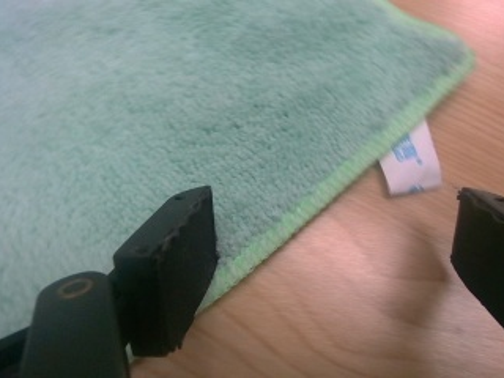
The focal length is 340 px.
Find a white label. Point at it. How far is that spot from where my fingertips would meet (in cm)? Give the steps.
Where the fingertips would meet: at (331, 215), depth ≈ 11.2 cm
White label: at (411, 161), depth ≈ 12.1 cm
Forward = object depth − fingertip depth = 12.1 − 11.2 = 0.9 cm
Right of the fingertips ≈ 2.9 cm
Down from the fingertips ≈ -1.8 cm
Straight-line distance = √(forward² + right² + down²) = √(0.9² + 2.9² + (-1.8)²) = 3.5 cm
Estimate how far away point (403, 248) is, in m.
0.110
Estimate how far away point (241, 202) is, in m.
0.097
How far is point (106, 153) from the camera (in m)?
0.101
